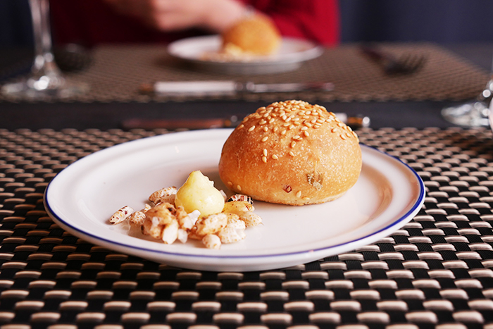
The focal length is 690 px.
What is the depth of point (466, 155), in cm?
45.7
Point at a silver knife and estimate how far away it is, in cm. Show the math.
Pixel: (229, 87)
Edge pixels: (141, 89), (332, 86)
Size in the image = sqrt((332 - 141)**2 + (89 - 86)**2) = 191 px
Actual size ~ 17.1 cm
Depth = focal length * actual size / size in the image = 690 * 17.1 / 191 = 61.8 cm
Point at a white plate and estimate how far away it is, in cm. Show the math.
Pixel: (264, 241)
Edge pixels: (47, 194), (410, 216)
Size in the image = sqrt((410 - 47)**2 + (216 - 194)**2) = 364 px
Actual size ~ 19.2 cm
Depth = focal length * actual size / size in the image = 690 * 19.2 / 364 = 36.4 cm
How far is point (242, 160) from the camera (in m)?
0.378
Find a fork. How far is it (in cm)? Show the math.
Pixel: (394, 61)
Edge pixels: (361, 51), (422, 66)
Size in the image = sqrt((422 - 361)**2 + (66 - 51)**2) = 63 px
Actual size ~ 6.4 cm
Depth = focal length * actual size / size in the image = 690 * 6.4 / 63 = 70.1 cm
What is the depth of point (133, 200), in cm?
37.6
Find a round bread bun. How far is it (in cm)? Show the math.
Pixel: (291, 156)
Edge pixels: (220, 157), (360, 154)
Size in the image = sqrt((360 - 220)**2 + (157 - 154)**2) = 140 px
Actual size ~ 7.6 cm
Depth = focal length * actual size / size in the image = 690 * 7.6 / 140 = 37.5 cm
